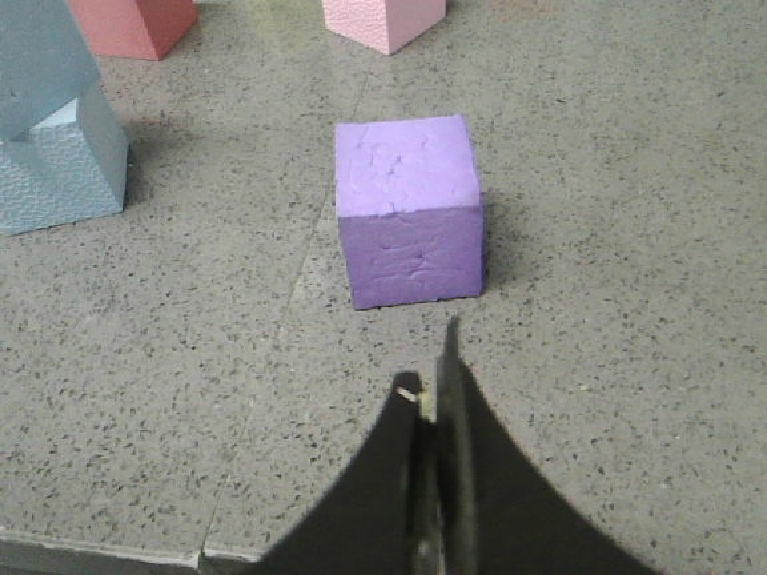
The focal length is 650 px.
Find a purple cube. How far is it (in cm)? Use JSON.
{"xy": [409, 205], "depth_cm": 25.6}
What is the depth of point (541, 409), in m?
0.259
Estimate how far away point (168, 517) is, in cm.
23.8
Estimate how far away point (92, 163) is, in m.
0.324
